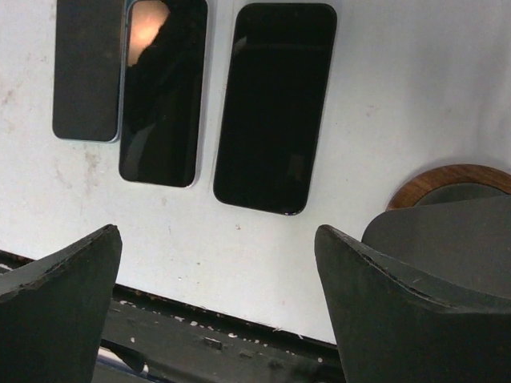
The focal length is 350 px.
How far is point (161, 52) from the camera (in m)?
0.273
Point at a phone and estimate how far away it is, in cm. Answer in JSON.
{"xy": [284, 32], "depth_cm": 24.4}
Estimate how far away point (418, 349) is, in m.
0.072
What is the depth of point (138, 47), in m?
0.278
